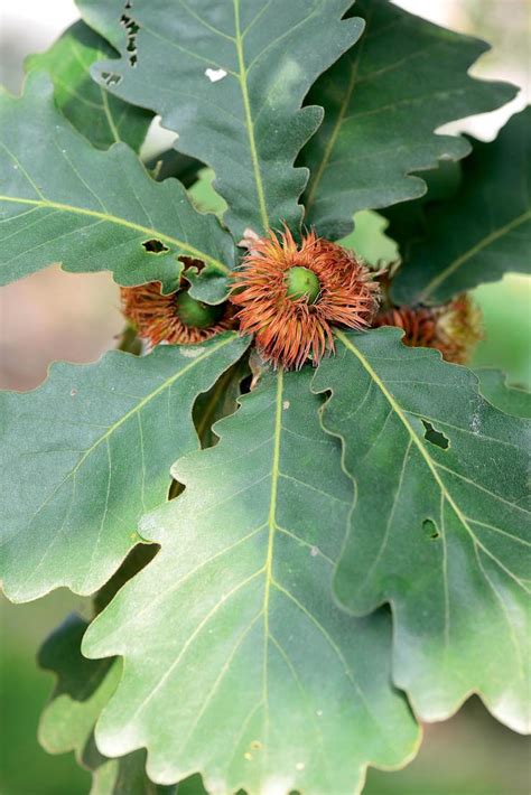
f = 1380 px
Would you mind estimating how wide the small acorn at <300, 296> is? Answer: 4.5 cm.
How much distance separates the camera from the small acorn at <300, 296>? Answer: 42.2 cm.
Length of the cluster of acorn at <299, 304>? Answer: 11.1 cm.
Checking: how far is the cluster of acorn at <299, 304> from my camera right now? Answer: 42.3 cm.
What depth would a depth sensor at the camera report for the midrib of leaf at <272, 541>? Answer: 39.2 cm.
